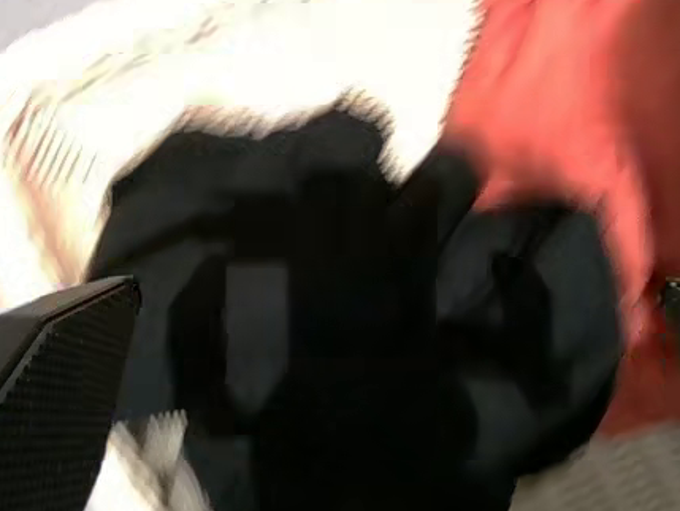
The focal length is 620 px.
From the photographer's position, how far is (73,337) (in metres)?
0.087

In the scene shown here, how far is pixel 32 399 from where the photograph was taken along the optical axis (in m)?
0.075

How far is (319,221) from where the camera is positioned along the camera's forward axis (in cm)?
21.5

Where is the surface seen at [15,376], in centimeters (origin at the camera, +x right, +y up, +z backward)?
(-3.8, -1.4, -7.3)

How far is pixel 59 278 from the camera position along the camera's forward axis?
0.209m

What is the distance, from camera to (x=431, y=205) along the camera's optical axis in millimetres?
217

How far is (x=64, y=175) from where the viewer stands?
0.708 feet

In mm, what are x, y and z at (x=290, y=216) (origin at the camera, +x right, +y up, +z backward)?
(-17, 14, -215)

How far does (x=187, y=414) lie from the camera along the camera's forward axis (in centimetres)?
20.4

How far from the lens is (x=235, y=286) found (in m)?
0.209

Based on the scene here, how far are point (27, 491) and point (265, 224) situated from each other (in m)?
0.145

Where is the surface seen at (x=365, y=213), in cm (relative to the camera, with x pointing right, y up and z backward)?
(0.9, 1.5, -21.6)

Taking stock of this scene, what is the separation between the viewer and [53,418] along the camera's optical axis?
0.264 ft

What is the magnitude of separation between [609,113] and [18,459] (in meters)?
0.198

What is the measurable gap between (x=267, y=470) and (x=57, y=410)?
129 mm
